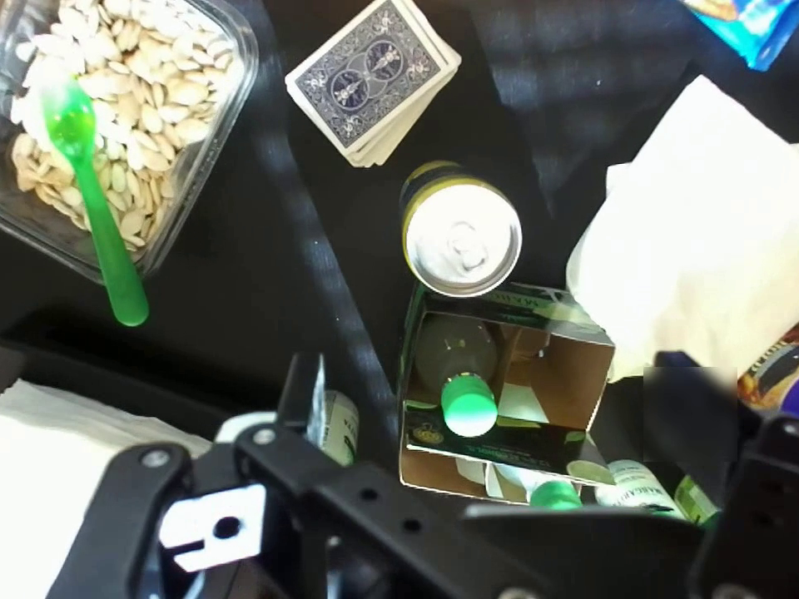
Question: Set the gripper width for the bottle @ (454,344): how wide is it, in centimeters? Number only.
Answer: 4.3

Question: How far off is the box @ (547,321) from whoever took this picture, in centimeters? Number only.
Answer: 35.7

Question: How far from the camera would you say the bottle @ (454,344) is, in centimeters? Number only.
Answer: 34.6

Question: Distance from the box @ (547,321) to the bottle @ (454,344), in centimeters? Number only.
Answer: 5.8

